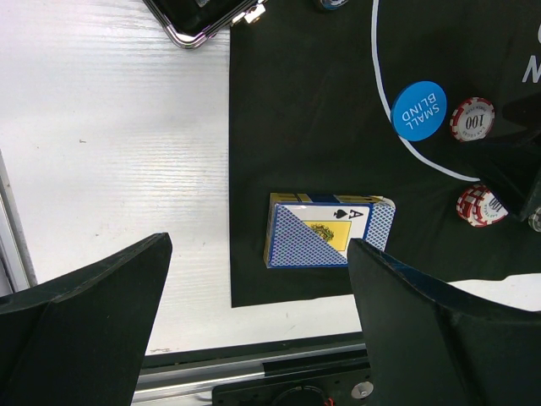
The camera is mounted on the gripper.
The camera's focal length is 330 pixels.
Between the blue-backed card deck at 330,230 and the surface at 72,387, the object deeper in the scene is the blue-backed card deck at 330,230.
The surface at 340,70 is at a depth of 26.1 centimeters.
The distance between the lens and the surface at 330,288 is 35.0 centimeters.
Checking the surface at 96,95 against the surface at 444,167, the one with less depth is the surface at 96,95.
